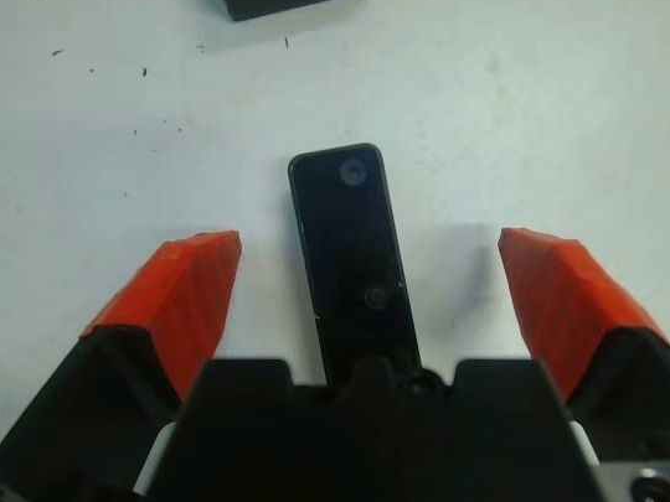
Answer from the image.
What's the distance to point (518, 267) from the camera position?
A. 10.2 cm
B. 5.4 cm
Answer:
A.
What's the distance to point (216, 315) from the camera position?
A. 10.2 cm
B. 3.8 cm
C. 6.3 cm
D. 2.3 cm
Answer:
A.
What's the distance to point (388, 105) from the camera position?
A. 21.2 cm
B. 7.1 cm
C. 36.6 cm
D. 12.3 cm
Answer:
D.
